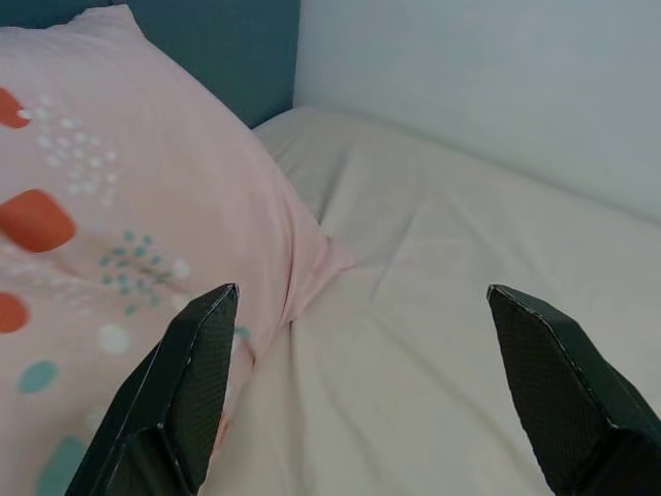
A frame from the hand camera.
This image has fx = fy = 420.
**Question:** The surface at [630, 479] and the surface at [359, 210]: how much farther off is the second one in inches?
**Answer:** 23.1 inches.

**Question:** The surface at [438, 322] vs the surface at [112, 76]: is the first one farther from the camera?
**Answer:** Yes.

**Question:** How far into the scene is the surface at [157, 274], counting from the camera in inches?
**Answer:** 12.2 inches.

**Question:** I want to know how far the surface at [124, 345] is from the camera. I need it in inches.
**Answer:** 10.8 inches.

